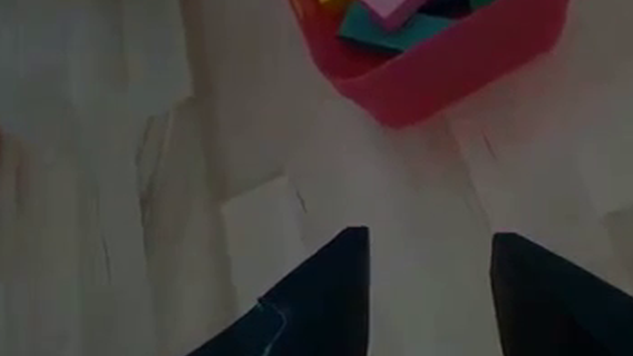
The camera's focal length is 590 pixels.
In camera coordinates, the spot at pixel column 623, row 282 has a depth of 23.8 centimetres.
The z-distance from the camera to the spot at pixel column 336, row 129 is 32.4 centimetres.
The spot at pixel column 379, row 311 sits 27.8 centimetres from the camera.
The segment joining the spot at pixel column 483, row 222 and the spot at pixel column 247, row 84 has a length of 16.8 centimetres.
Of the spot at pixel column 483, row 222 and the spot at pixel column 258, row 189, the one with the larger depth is the spot at pixel column 258, row 189.
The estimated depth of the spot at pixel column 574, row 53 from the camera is 28.3 centimetres.
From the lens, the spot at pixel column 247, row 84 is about 36.2 centimetres away.
